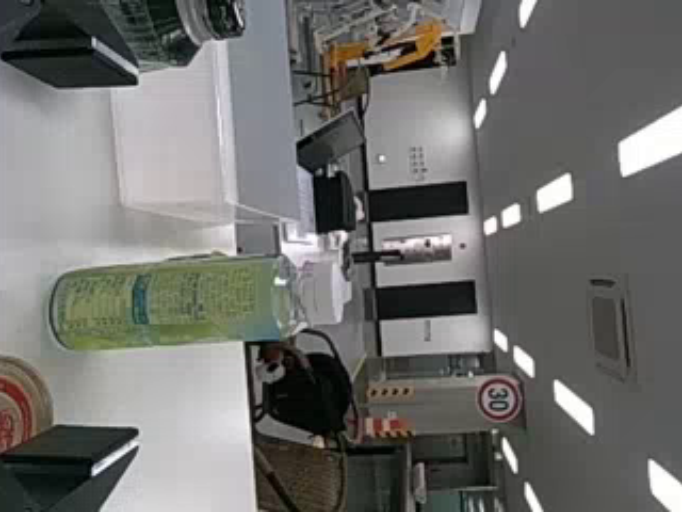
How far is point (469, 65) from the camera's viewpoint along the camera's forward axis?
6833 millimetres

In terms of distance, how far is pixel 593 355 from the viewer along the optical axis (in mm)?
3949

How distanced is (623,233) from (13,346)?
386.5cm

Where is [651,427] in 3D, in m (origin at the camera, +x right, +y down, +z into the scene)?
(2.180, 1.209, 3.132)

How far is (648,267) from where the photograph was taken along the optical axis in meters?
3.06

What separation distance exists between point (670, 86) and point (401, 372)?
15.848ft

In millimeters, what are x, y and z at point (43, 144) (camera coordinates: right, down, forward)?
(-191, -72, 303)

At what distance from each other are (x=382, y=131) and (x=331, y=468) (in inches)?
235.23

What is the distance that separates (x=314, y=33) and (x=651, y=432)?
192.73 inches

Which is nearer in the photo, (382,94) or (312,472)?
(312,472)

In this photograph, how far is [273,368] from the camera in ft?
5.86

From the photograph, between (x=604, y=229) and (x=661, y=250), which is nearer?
(x=661, y=250)

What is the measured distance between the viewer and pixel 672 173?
9.005 feet

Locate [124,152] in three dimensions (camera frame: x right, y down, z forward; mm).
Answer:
(-173, -83, 376)

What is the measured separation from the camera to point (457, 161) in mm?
6756

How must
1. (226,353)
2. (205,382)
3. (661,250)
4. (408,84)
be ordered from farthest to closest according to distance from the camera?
(408,84), (661,250), (226,353), (205,382)

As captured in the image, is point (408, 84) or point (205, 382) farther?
point (408, 84)

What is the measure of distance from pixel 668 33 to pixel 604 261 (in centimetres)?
170.5

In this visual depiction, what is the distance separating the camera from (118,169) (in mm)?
379

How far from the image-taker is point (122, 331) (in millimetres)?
288

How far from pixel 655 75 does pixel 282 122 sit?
321.5 centimetres

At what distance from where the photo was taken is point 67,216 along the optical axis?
1.044 ft

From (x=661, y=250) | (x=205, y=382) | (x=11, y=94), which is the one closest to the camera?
(x=11, y=94)
